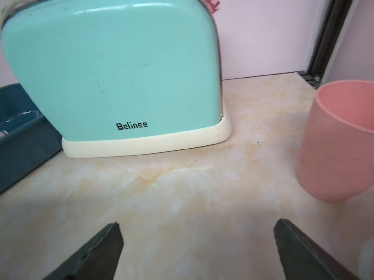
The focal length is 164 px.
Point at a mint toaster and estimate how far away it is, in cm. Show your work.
Location: (112, 73)
Edge pixels: (19, 81), (220, 65)
Size in the image = √((220 - 19)² + (81 - 65)²) = 202 px
True size ≈ 25.0 cm
Depth = focal length · true size / size in the image = 164 · 25.0 / 202 = 20.3 cm
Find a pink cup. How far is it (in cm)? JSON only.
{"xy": [360, 139], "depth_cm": 12.6}
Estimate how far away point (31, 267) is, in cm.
17.7
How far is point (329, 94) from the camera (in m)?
0.174
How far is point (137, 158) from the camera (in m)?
0.274
